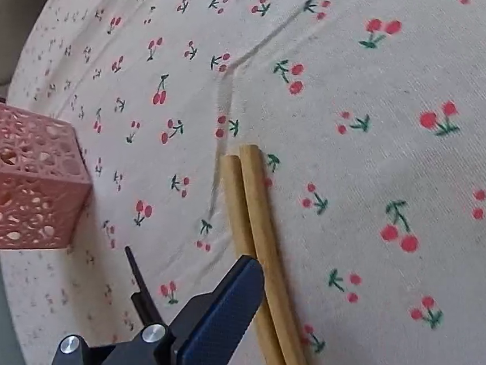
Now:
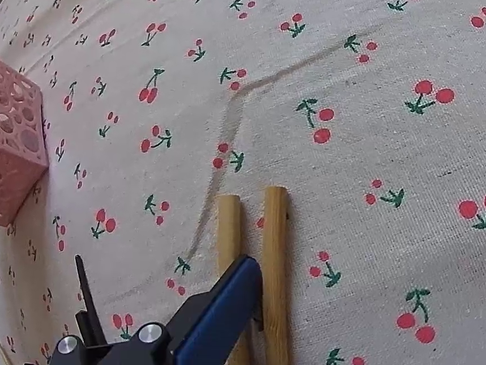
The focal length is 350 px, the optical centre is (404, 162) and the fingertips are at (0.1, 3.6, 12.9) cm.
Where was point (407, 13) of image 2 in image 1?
out of view
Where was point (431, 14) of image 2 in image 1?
out of view
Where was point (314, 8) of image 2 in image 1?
out of view
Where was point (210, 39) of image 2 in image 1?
[199, 38]
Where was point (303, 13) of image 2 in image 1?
out of view
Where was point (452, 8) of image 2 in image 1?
out of view
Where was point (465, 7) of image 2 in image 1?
out of view
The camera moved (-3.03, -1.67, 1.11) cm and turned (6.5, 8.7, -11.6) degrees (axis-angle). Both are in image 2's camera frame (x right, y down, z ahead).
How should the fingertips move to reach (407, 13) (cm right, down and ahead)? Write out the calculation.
Match in image 1: out of view, so can't triangulate
Depth by eye ≈ 13.8 cm
Right of the camera ≈ 0.1 cm
Down from the camera ≈ -6.3 cm
Offset = (right, down, depth) - fingertips = (0.1, -6.3, 13.8) - (0.1, 3.6, 12.9) = (0.0, -9.9, 0.9) cm
Would closing now pinch that exact spot? no
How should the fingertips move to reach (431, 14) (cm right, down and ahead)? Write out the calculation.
Match in image 1: out of view, so can't triangulate
Depth by eye ≈ 13.8 cm
Right of the camera ≈ 1.1 cm
Down from the camera ≈ -6.2 cm
Offset = (right, down, depth) - fingertips = (1.1, -6.2, 13.8) - (0.1, 3.6, 12.9) = (1.0, -9.8, 0.9) cm
Would closing now pinch that exact spot? no
